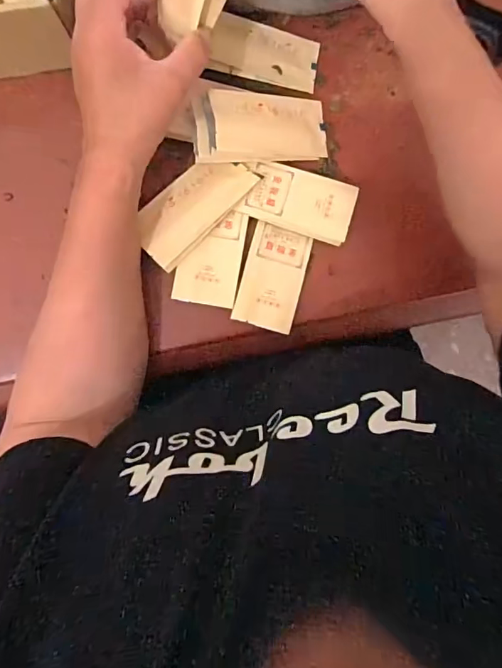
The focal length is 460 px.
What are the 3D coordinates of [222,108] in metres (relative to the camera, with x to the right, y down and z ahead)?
(-0.022, -0.178, 0.341)

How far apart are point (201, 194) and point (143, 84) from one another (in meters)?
0.10

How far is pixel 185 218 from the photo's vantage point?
0.38 metres

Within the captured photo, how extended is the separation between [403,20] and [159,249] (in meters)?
0.24

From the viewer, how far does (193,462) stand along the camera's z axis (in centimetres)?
27.6

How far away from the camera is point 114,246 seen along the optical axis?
331 mm

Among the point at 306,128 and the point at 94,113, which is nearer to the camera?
the point at 94,113

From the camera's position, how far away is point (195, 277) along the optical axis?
14.96 inches

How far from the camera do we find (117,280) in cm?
34.3

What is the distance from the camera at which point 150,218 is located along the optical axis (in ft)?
1.23

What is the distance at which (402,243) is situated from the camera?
0.39 m

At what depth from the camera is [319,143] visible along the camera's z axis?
0.39m

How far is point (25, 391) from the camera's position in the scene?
1.098ft

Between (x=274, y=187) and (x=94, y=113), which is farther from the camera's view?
(x=274, y=187)

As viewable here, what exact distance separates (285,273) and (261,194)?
7.1 cm

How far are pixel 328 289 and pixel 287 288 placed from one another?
0.04 m

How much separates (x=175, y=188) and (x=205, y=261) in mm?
68

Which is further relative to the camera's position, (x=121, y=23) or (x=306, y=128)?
(x=306, y=128)

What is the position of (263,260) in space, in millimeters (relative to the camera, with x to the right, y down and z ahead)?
(11, -66, 391)

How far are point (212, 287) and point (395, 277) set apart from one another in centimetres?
16.4

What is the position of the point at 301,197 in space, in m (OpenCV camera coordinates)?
(0.044, -0.119, 0.382)
